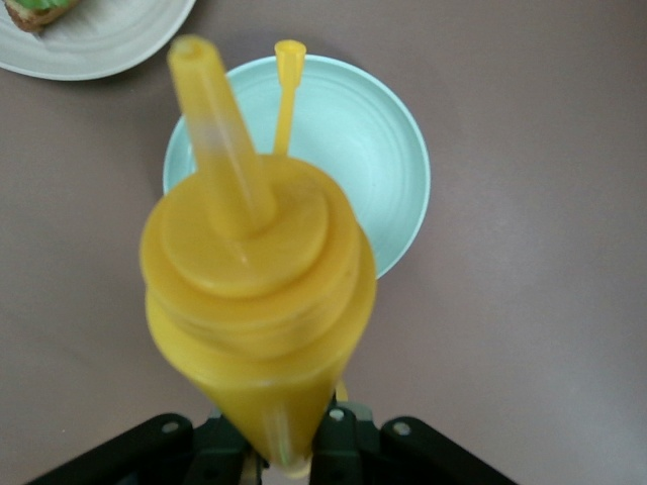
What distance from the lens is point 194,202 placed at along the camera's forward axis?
0.070 metres

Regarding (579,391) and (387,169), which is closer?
(387,169)

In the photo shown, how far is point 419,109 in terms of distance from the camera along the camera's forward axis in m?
0.298

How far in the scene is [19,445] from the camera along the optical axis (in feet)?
1.421

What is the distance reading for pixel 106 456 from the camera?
98mm

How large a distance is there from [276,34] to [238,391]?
0.258 metres

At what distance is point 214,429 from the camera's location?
112 millimetres

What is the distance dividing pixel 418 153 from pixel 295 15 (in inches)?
4.96

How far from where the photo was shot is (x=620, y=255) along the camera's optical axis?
1.280 feet

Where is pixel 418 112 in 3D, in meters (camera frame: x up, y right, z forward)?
(0.101, 0.070, 0.299)

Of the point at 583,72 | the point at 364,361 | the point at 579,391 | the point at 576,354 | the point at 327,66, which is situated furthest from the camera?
the point at 579,391

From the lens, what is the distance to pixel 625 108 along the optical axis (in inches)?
12.42

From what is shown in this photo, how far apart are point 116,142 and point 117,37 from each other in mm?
74

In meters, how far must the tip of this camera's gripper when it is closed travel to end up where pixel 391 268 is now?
0.219

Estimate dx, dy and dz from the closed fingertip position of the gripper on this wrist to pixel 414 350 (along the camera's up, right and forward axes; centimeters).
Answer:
(-5.5, 10.7, 25.8)

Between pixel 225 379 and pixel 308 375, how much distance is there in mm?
15

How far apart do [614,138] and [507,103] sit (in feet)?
0.349

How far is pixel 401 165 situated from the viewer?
0.304m

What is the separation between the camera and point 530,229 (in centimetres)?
36.3

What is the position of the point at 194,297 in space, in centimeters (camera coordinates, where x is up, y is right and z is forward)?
(-0.9, -2.2, 6.4)

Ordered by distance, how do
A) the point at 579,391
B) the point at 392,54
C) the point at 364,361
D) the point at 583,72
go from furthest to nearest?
the point at 579,391 > the point at 364,361 > the point at 583,72 > the point at 392,54

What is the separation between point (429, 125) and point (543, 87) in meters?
0.092

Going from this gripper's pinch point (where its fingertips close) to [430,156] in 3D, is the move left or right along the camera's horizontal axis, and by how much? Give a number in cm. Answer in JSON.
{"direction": "right", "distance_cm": 9.5}

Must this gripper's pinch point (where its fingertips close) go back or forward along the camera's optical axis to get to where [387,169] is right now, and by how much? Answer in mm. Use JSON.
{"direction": "forward", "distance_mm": 146}

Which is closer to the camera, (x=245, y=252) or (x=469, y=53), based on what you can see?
(x=245, y=252)

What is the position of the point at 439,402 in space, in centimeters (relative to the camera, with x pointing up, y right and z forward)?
(-19.2, 13.7, 47.1)

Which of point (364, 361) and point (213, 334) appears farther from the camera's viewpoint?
point (364, 361)
